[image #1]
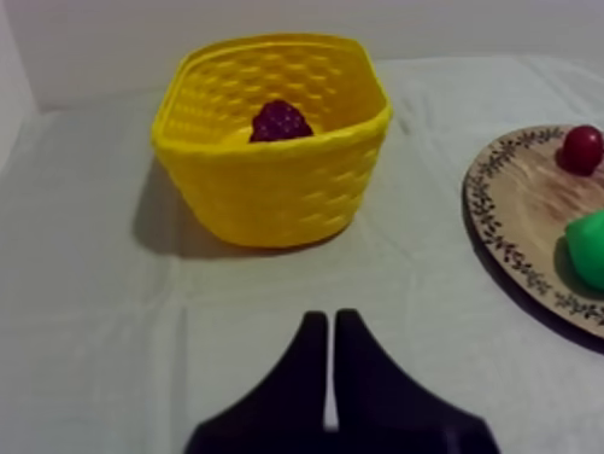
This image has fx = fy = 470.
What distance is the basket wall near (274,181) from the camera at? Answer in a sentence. The basket wall near (274,181) is at a depth of 336 mm.
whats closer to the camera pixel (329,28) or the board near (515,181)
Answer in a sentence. Of pixel (329,28) and the board near (515,181), the camera is closer to the board near (515,181).
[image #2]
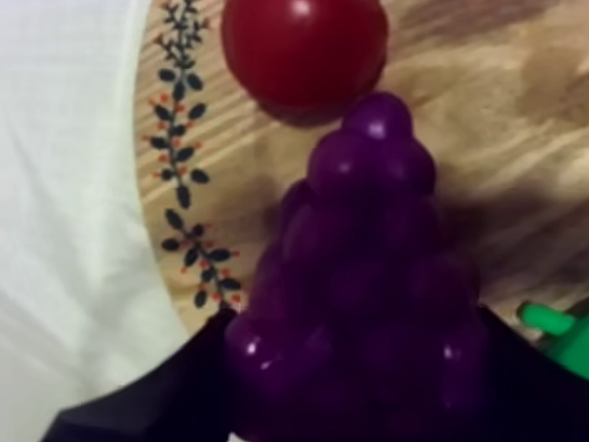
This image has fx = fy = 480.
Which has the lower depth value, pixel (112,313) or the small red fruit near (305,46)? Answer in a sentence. Of pixel (112,313) and the small red fruit near (305,46), nearest the camera position is the small red fruit near (305,46).
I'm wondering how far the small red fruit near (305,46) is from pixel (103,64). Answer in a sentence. The small red fruit near (305,46) lies at a distance from pixel (103,64) of about 122 mm.
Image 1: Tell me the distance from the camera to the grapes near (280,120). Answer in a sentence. The distance between the camera and the grapes near (280,120) comes out to 461 mm.
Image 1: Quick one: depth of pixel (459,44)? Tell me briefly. Pixel (459,44) is at a depth of 683 mm.
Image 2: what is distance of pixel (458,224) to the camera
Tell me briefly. The picture puts pixel (458,224) at a depth of 159 mm.
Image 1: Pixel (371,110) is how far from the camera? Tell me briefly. Pixel (371,110) is at a depth of 405 mm.
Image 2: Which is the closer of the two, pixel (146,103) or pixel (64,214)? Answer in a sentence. Looking at pixel (146,103) and pixel (64,214), what sits nearer the lens is pixel (146,103).
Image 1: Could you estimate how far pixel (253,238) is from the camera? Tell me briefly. The z-distance from the camera to pixel (253,238) is 391 mm.
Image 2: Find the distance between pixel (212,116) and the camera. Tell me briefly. Measured from the camera, pixel (212,116) is 176 mm away.
